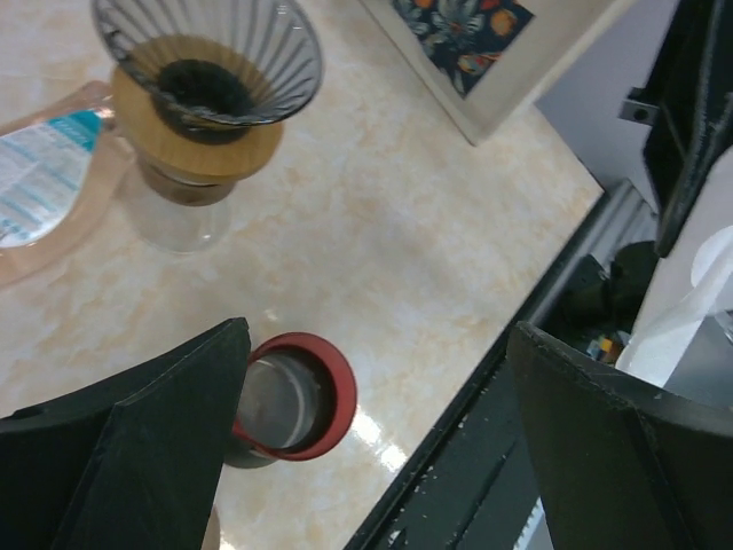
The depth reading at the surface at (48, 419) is 0.068 m.
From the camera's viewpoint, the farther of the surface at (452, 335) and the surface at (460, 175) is the surface at (460, 175).
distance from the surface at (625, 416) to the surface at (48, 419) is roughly 0.094 m
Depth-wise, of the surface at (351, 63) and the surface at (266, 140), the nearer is the surface at (266, 140).
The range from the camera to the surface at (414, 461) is 0.415 m.
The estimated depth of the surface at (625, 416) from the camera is 0.077 m.
